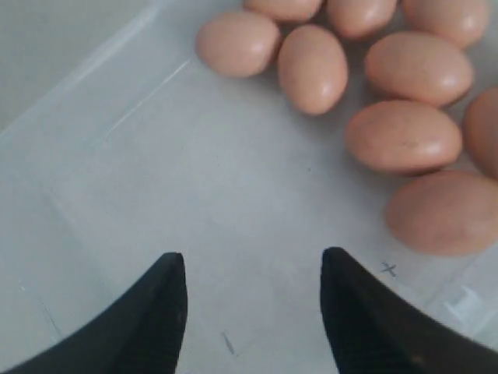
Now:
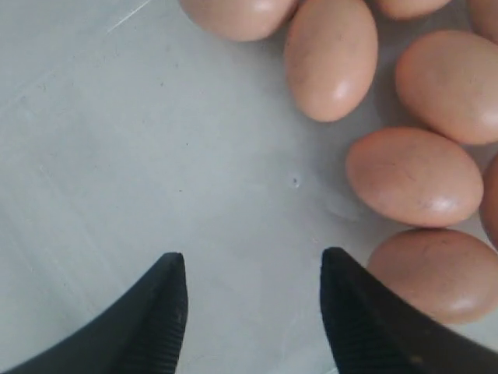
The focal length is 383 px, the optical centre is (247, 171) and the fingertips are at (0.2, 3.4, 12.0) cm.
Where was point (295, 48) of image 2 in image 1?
[283, 63]
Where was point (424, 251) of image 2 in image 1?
[426, 188]
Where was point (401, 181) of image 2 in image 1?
[389, 134]
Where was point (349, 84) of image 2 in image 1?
[329, 78]
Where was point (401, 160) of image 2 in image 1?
[384, 120]
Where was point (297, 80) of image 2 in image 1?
[289, 83]
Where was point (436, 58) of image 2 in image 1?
[389, 49]
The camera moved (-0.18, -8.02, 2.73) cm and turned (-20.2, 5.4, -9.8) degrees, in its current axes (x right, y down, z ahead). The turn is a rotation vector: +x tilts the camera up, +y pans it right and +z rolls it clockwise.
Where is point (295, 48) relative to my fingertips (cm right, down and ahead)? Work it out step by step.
Same point in image 1: (283, 63)
Lens distortion: small
With the camera's turn undone = (283, 63) rotated by (20.2, -5.4, 9.8) degrees = (284, -98)
Shift in y = -98 - 48 = -146 px
Pixels from centre = -98 - 171 = -269 px
Depth = (focal length * move down - pixels from centre * move ahead) / shift = (383 * (-8.02) - (-269) * 2.73) / (-146) = (-3071.66 - (-734.37)) / (-146) = -2337.29 / (-146) = 16.0 cm
Right of the camera = (x - centre x) * depth / focal length = (295 - 247) * 16.0 / 383 = 2.0 cm
Down from the camera = (y - centre y) * depth / focal length = (48 - 171) * 16.0 / 383 = -5.1 cm
From the fingertips = (right, down, depth) - fingertips = (2.0, -5.1, 16.0) - (0.2, 3.4, 12.0) = (1.8, -8.5, 4.0) cm
Would closing now pinch that exact spot? no
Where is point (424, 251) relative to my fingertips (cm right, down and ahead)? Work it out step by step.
Same point in image 1: (426, 188)
Lens distortion: small
With the camera's turn undone = (426, 188) rotated by (20.2, -5.4, 9.8) degrees = (395, 80)
Shift in y = 80 - 251 = -171 px
Pixels from centre = 80 - 171 = -91 px
Depth = (focal length * move down - pixels from centre * move ahead) / shift = (383 * (-8.02) - (-91) * 2.73) / (-171) = (-3071.66 - (-248.43)) / (-171) = -2823.23 / (-171) = 16.5 cm
Right of the camera = (x - centre x) * depth / focal length = (424 - 247) * 16.5 / 383 = 7.6 cm
Down from the camera = (y - centre y) * depth / focal length = (251 - 171) * 16.5 / 383 = 3.4 cm
From the fingertips = (right, down, depth) - fingertips = (7.6, 3.4, 16.5) - (0.2, 3.4, 12.0) = (7.4, 0.0, 4.5) cm
Would closing now pinch that exact spot? no
